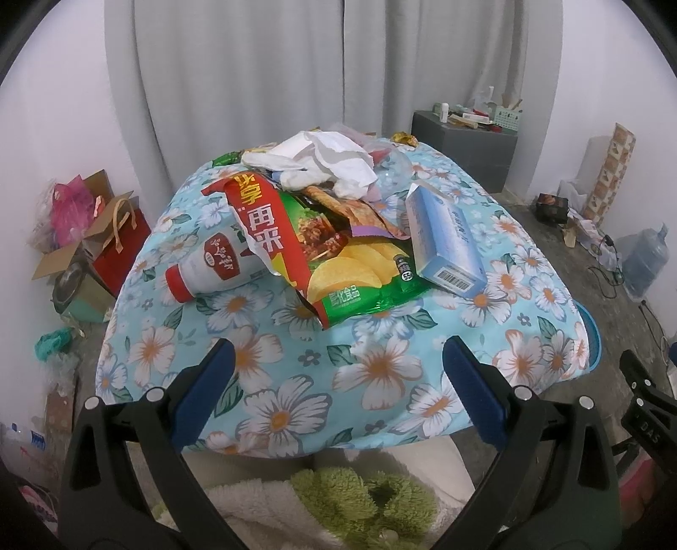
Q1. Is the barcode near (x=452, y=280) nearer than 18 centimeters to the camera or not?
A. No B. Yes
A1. A. No

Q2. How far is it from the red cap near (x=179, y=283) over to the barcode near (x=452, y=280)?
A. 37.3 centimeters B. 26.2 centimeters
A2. B. 26.2 centimeters

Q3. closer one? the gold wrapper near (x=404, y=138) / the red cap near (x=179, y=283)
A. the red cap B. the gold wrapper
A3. A. the red cap

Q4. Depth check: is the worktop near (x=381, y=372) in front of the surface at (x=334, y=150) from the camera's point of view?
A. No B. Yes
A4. B. Yes

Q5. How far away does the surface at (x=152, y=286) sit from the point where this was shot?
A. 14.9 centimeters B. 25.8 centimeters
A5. B. 25.8 centimeters

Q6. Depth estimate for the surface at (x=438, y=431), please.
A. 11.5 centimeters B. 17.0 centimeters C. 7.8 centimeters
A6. B. 17.0 centimeters

